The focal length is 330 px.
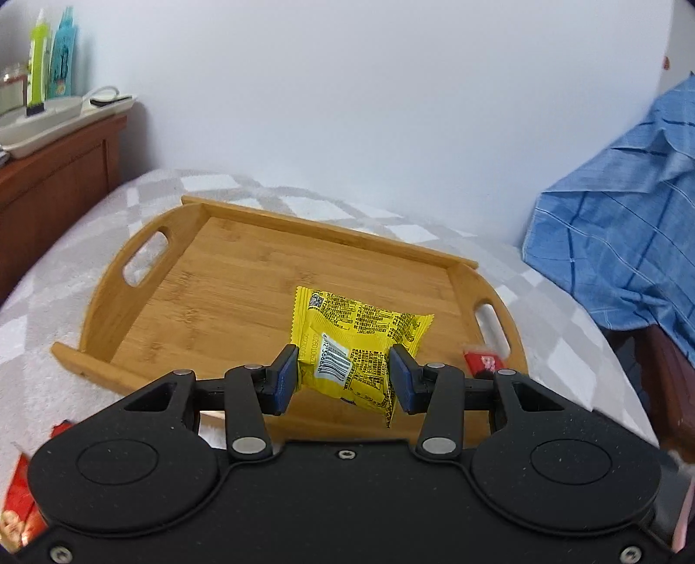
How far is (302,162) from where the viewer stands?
55.6 centimetres

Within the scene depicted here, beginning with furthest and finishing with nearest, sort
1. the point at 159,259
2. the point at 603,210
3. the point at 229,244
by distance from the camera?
the point at 603,210
the point at 229,244
the point at 159,259

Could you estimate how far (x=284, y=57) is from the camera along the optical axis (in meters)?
0.44

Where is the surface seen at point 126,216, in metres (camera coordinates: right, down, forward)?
(-0.294, -0.076, 0.358)

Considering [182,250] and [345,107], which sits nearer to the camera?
[182,250]

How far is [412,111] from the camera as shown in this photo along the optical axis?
1.640ft

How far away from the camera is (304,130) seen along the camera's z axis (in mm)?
522

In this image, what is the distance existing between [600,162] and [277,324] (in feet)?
2.29

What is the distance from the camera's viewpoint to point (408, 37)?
0.42 m

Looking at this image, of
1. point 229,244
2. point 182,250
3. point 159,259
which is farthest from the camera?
point 229,244

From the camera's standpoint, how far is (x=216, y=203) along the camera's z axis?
36.5 centimetres

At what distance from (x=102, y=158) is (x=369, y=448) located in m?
0.57

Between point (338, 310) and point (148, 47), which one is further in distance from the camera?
point (148, 47)

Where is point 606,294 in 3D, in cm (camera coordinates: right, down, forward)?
(51.3, 4.2, 48.7)

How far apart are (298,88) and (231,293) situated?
38.2cm

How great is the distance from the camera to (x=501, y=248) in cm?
58.5

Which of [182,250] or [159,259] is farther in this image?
[182,250]

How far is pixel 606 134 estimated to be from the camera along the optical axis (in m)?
0.48

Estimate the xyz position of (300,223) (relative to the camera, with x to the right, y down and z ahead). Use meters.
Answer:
(-0.053, -0.059, 0.372)

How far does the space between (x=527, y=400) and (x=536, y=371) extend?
280 mm

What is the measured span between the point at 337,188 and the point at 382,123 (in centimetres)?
14.6

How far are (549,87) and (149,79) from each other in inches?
29.31

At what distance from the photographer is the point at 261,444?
6.1cm
